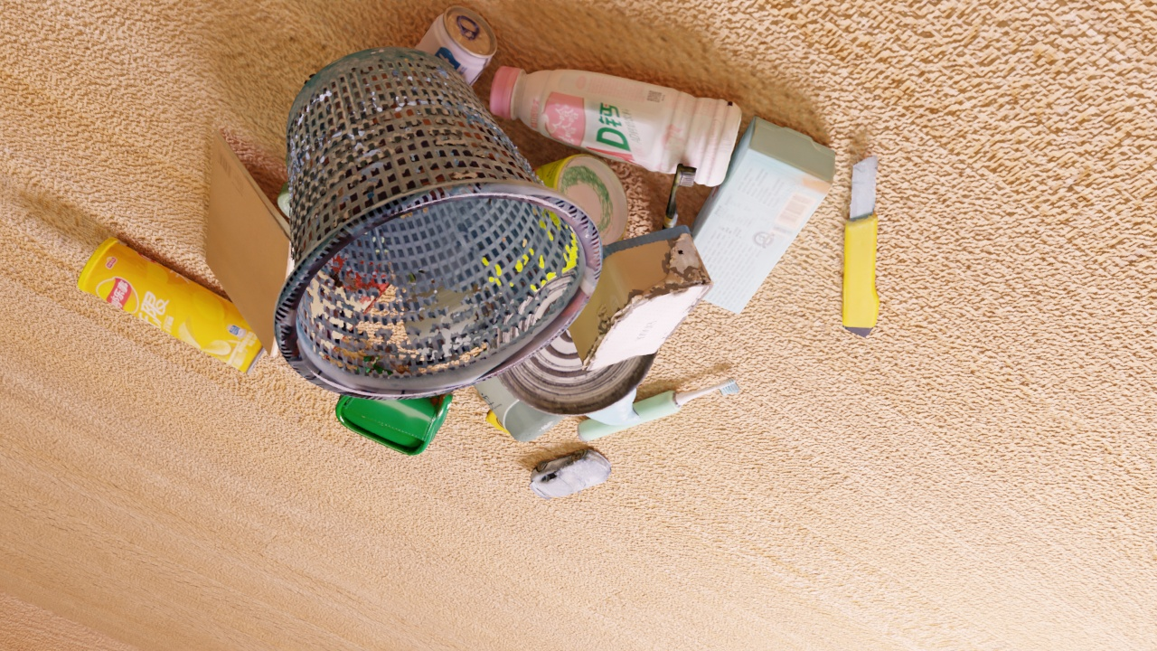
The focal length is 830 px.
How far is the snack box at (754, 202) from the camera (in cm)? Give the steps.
Edges: (803, 134), (707, 302)
Actual size ≈ 16.7 cm
Size in the image = √((803 - 707)² + (302 - 134)²) = 193 px
Depth = focal length × actual size / size in the image = 830 × 16.7 / 193 = 71.8 cm
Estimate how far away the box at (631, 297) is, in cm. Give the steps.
Edges: (566, 332), (712, 283)
Actual size ≈ 13.6 cm
Size in the image = √((712 - 566)² + (332 - 283)²) = 154 px
Depth = focal length × actual size / size in the image = 830 × 13.6 / 154 = 73.3 cm
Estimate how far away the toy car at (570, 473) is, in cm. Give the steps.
Edges: (529, 487), (609, 462)
Actual size ≈ 11.1 cm
Size in the image = √((609 - 529)² + (487 - 462)²) = 84 px
Depth = focal length × actual size / size in the image = 830 × 11.1 / 84 = 109.7 cm
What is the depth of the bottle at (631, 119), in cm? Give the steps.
Edges: (493, 82), (734, 147)
Actual size ≈ 20.0 cm
Size in the image = √((734 - 493)² + (147 - 82)²) = 250 px
Depth = focal length × actual size / size in the image = 830 × 20.0 / 250 = 66.4 cm
